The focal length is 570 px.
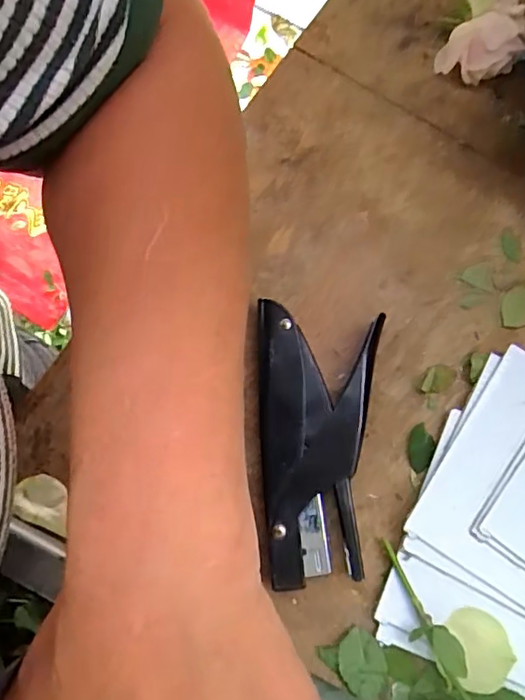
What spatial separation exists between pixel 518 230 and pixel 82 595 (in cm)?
30.9

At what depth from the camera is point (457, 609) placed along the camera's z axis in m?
0.302

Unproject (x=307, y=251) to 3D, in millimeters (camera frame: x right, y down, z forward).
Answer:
(28, -61, 350)

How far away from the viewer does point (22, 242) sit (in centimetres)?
122.4

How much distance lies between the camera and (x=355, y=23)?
369mm

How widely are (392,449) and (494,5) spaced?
27.9 centimetres

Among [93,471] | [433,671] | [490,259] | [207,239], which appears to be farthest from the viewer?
[490,259]

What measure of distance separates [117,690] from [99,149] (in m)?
0.164

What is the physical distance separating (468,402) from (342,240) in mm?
122

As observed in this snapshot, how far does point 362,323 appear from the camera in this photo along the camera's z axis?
338mm

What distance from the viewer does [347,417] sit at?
30.7cm

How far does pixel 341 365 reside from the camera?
334mm

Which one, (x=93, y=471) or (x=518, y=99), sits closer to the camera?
(x=93, y=471)

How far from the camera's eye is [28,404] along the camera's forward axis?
342mm

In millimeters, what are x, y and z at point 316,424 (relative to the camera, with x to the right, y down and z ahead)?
(29, 40, 309)

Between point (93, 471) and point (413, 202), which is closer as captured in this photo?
point (93, 471)

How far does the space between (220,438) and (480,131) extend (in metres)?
0.287

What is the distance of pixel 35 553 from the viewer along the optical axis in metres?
0.304

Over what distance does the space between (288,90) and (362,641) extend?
1.085ft

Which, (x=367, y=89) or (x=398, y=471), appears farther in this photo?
(x=367, y=89)

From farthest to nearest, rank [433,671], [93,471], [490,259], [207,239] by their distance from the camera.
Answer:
[490,259] > [433,671] > [207,239] > [93,471]

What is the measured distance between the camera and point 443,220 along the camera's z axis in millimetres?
346

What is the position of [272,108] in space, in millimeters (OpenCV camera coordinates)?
(7, -157, 368)
